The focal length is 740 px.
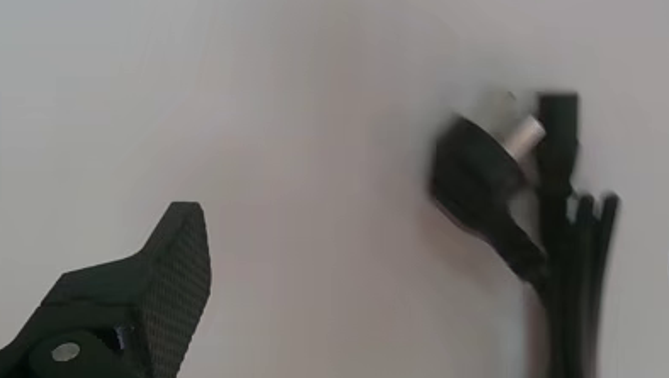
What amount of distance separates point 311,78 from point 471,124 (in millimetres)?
63

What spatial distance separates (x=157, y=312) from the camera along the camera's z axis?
0.399 ft

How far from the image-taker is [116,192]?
26.9 centimetres

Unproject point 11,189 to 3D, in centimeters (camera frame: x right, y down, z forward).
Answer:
(-11.1, 0.0, 26.5)

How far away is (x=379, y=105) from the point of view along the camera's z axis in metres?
0.284

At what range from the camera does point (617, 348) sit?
28.0cm

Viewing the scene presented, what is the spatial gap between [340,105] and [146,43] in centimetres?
7.4

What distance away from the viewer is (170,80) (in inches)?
10.84

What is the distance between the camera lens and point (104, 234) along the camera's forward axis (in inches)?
10.54

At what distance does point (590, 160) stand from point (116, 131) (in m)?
0.180

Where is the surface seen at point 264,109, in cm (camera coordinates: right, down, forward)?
(-2.6, -3.0, 27.9)

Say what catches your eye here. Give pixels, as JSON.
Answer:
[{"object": "cable", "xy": [549, 277]}]

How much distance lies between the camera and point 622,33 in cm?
29.8

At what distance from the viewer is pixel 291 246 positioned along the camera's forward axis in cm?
27.8

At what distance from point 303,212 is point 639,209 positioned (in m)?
0.133
